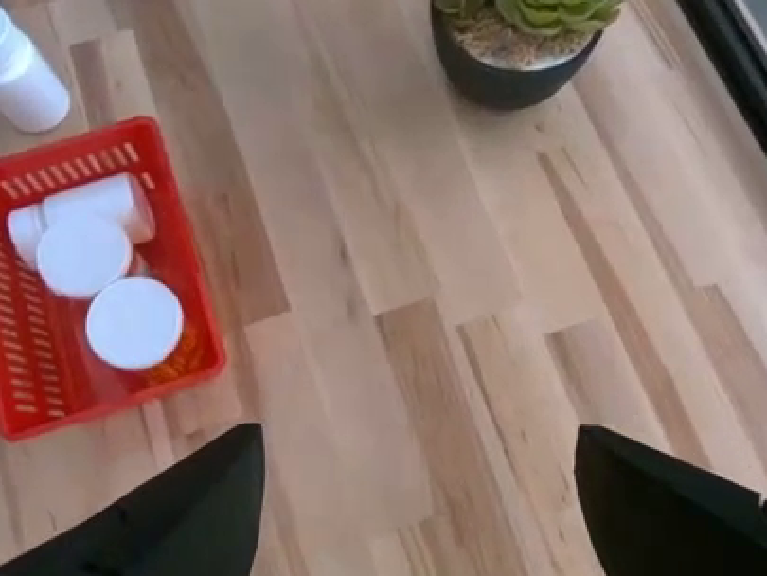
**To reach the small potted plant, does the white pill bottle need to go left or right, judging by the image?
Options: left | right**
right

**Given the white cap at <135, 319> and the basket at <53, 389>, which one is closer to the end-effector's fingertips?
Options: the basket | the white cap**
the white cap

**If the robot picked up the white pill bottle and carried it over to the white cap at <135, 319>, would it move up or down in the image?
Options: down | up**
down

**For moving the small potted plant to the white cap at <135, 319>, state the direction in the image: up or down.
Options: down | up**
down

